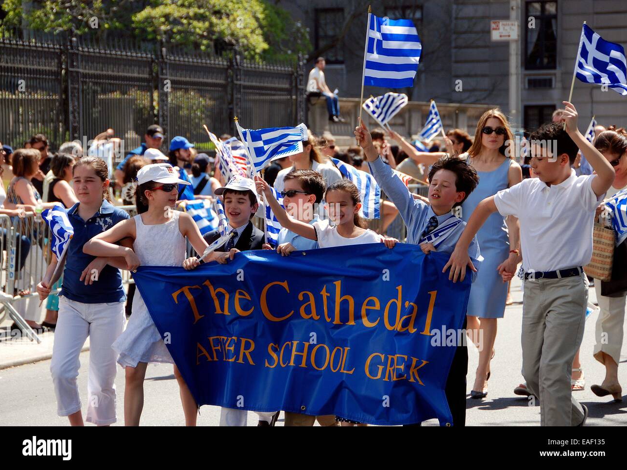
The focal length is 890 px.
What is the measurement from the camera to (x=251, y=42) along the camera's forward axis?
963 inches

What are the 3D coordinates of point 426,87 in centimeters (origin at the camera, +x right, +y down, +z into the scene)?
(463, -607, 3653)

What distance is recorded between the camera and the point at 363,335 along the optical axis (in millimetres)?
4953

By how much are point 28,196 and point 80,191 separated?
432cm

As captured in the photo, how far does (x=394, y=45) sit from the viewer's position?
19.8 ft

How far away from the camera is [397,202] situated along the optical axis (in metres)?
5.10

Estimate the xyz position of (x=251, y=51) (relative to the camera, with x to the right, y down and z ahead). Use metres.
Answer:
(-1.72, -5.14, 24.86)

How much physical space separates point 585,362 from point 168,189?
4308mm

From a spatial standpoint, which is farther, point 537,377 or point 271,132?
point 271,132

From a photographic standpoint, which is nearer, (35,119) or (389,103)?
(389,103)

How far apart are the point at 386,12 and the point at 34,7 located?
15571 millimetres

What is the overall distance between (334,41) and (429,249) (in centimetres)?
3178

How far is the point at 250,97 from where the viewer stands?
20360 millimetres

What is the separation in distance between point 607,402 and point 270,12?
76.9 feet

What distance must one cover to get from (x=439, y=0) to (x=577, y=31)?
18.4 ft

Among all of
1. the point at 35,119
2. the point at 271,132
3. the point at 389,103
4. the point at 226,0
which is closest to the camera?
the point at 271,132

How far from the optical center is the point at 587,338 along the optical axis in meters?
8.72

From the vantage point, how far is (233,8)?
79.9ft

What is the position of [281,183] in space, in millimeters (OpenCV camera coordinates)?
(-254, -406, 7047)

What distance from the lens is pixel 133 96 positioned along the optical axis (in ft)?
58.1

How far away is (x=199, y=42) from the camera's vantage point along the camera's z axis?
2442cm
